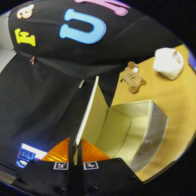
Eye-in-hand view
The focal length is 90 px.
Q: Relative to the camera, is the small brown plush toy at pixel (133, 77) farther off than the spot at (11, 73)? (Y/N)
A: N
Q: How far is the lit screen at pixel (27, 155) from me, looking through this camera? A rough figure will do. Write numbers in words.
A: Fifty centimetres
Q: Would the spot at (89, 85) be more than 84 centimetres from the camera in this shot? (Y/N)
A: Y
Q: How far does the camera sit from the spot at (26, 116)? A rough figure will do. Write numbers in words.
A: Seventy-five centimetres
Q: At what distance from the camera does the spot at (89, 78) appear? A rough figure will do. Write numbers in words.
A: One hundred three centimetres
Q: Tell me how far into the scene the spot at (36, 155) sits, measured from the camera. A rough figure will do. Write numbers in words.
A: Fifty-seven centimetres
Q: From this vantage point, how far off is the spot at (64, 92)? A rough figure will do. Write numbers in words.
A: Ninety-six centimetres
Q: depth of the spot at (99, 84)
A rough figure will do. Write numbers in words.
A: One hundred seven centimetres
